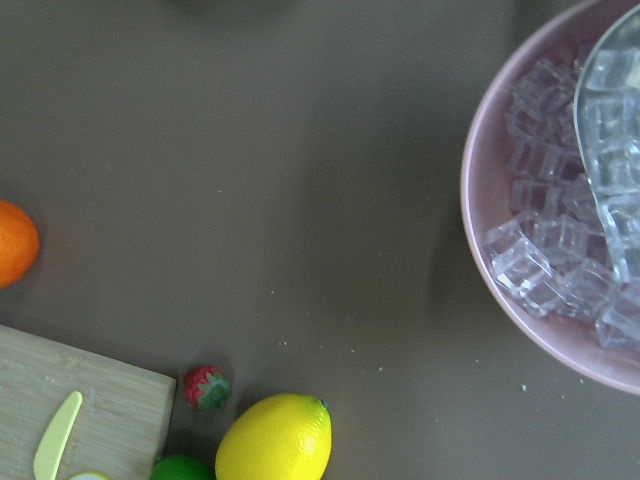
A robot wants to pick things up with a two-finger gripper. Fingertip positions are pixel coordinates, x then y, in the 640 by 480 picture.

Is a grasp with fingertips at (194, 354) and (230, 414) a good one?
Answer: Yes

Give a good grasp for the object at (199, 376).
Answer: [[194, 354], [233, 413]]

